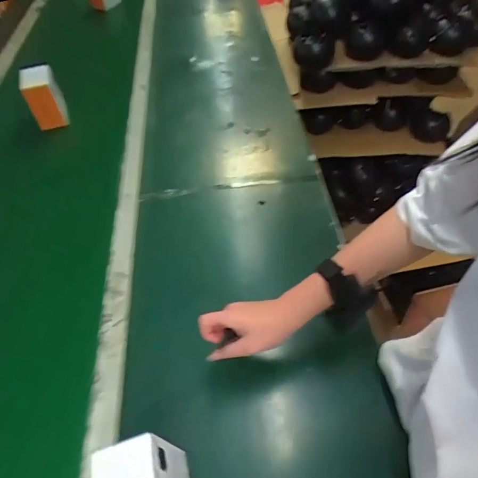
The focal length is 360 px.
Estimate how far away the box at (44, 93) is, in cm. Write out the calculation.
Edges: (30, 66), (58, 128)
Actual size ≈ 16.6 cm
Apparent size = √((58 − 30)² + (128 − 66)²) = 68 px
Distance = focal length × actual size / apparent size = 360 × 16.6 / 68 = 87.9 cm
